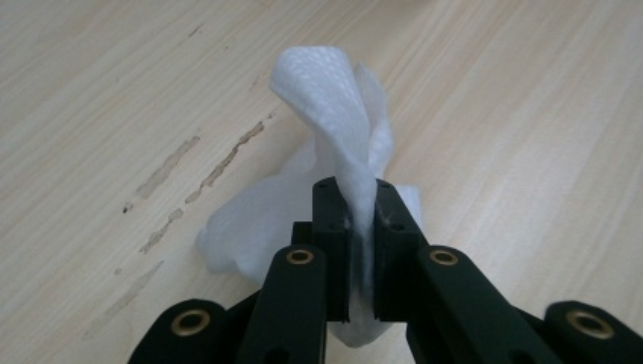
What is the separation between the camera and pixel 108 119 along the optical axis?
19.4cm

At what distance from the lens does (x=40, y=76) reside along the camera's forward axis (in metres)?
0.205

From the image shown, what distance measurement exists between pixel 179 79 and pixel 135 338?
0.146 metres

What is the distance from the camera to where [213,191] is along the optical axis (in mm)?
179

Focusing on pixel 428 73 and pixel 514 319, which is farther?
pixel 428 73

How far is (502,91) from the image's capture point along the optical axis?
19.8cm

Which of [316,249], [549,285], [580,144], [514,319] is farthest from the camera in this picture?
[580,144]

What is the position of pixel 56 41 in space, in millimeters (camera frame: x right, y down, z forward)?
(-173, -92, 213)

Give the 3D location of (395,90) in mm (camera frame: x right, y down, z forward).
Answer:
(44, -55, 198)

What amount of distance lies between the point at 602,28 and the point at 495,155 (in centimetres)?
12.3

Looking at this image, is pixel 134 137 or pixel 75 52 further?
pixel 75 52

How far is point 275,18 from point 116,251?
0.169 meters

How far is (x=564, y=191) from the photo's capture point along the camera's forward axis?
6.99 inches

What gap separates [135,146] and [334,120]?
0.144 metres

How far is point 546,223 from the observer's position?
0.172 metres

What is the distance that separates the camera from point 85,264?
16.8cm

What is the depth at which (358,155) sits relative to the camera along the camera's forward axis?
0.324 ft

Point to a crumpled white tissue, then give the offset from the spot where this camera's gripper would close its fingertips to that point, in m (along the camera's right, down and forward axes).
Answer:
[334,114], offset (-0.006, -0.027, -0.017)
